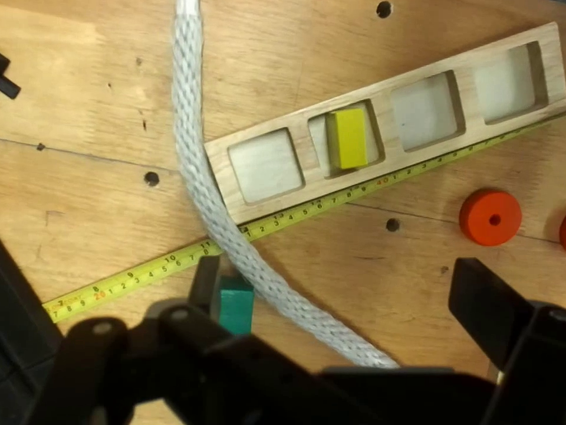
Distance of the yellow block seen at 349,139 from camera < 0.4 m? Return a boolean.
True
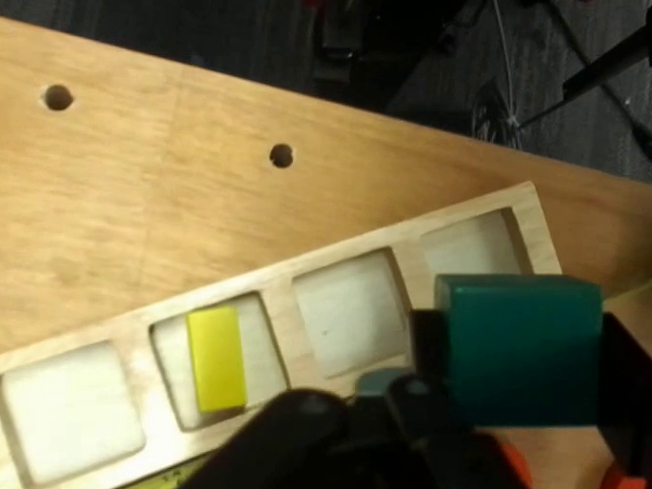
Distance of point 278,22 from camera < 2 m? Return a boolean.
True
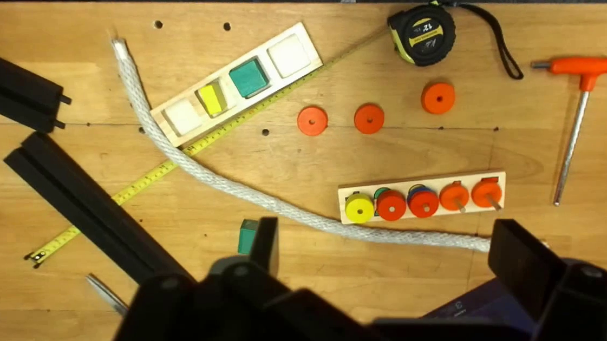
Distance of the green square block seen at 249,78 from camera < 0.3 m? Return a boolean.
False
